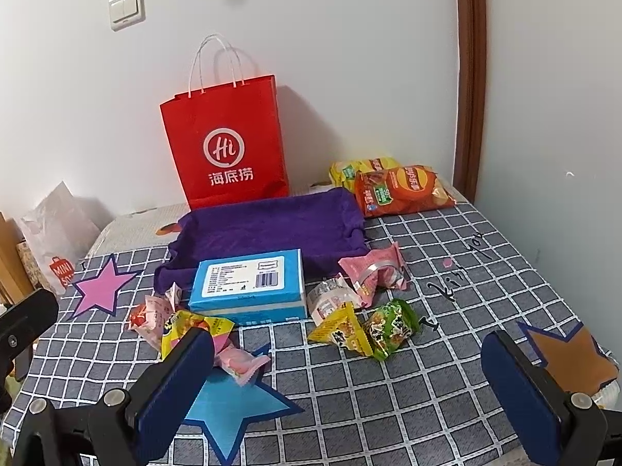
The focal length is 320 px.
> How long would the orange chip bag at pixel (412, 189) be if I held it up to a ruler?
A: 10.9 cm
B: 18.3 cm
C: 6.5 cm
B
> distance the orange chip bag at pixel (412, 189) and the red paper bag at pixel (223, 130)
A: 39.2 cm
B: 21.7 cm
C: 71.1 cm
A
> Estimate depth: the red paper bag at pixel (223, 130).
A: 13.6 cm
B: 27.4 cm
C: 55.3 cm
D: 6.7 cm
C
